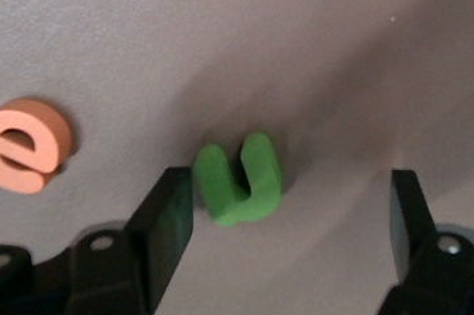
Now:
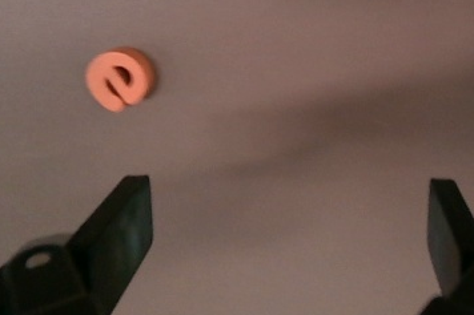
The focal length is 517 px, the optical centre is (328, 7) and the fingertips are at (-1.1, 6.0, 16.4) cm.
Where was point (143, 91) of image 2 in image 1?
[59, 150]
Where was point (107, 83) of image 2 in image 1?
[3, 157]
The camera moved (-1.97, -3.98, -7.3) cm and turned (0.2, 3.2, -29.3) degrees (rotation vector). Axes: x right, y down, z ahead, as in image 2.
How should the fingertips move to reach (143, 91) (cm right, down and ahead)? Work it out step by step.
In image 1: (59, 150)
Lens distortion: small
Without the rotation = (59, 150) rotated by (-0.2, -3.2, 29.3) degrees = (-16, -6)
Disparity in x = -16 - 143 = -159 px
Pixels from centre = -16 - 328 = -344 px
Depth = (focal length · move right - pixels from centre · move ahead) / disparity = (517 · (-1.97) - (-344) · (-7.3)) / (-159) = (-1018.49 - 2511.2) / (-159) = -3529.69 / (-159) = 22.2 cm
Right of the camera = (x - centre x) · depth / focal length = (143 - 328) · 22.2 / 517 = -7.9 cm
Down from the camera = (y - centre y) · depth / focal length = (91 - 7) · 22.2 / 517 = 3.6 cm
From the fingertips = (right, down, depth) - fingertips = (-7.9, 3.6, 22.2) - (-1.1, 6.0, 16.4) = (-6.8, -2.4, 5.8) cm
Would the fingertips close on that exact spot? no
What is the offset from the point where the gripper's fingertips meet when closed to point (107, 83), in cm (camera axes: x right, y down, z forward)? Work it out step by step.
In image 1: (3, 157)
Lens distortion: small
Without the rotation = (3, 157) rotated by (-0.2, -3.2, 29.3) degrees = (-72, -28)
Disparity in x = -72 - 107 = -179 px
Pixels from centre = -72 - 328 = -400 px
Depth = (focal length · move right - pixels from centre · move ahead) / disparity = (517 · (-1.97) - (-400) · (-7.3)) / (-179) = (-1018.49 - 2920) / (-179) = -3938.49 / (-179) = 22.0 cm
Right of the camera = (x - centre x) · depth / focal length = (107 - 328) · 22.0 / 517 = -9.4 cm
Down from the camera = (y - centre y) · depth / focal length = (83 - 7) · 22.0 / 517 = 3.2 cm
From the fingertips = (right, down, depth) - fingertips = (-9.4, 3.2, 22.0) - (-1.1, 6.0, 16.4) = (-8.3, -2.8, 5.6) cm
Would the fingertips close on that exact spot? no
